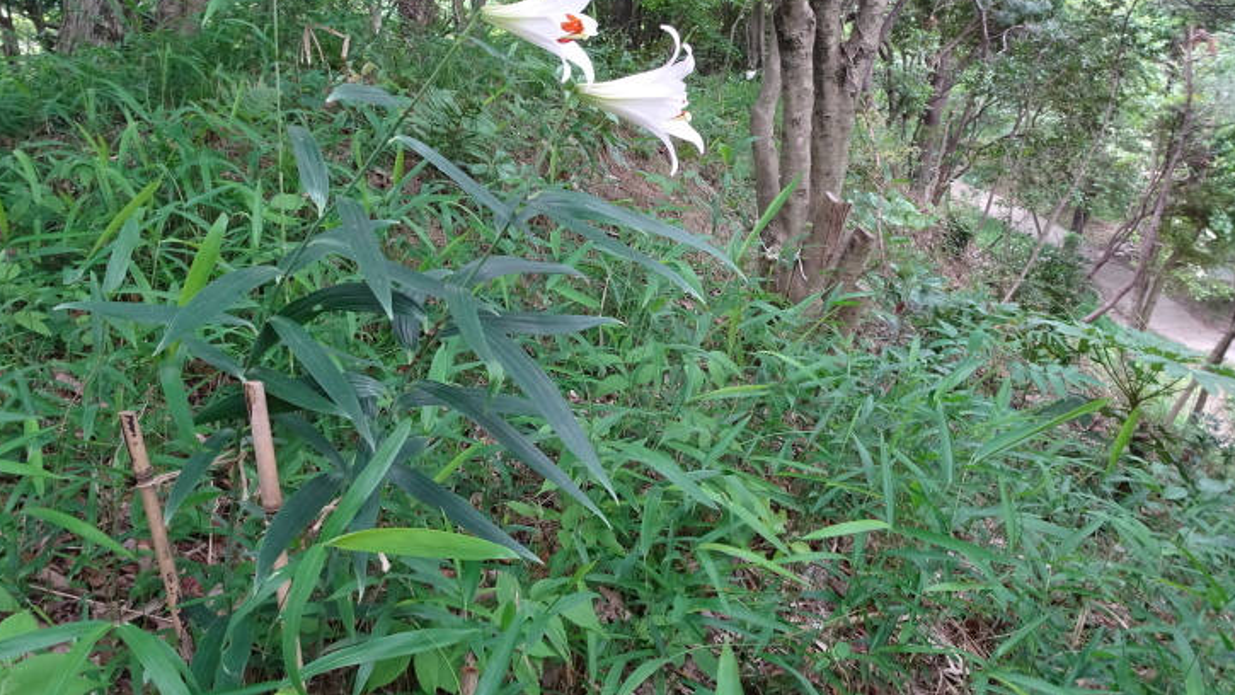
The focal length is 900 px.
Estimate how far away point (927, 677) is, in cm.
140.3
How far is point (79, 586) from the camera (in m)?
1.280
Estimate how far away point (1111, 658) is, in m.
1.291
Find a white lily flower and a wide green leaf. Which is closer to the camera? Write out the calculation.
White lily flower: pixel (653, 99), depth ≈ 85.5 cm
Wide green leaf: pixel (421, 544), depth ≈ 74.0 cm
Comparison: 74.0 < 85.5
Answer: wide green leaf
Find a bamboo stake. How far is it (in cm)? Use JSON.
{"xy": [155, 523], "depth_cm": 93.7}
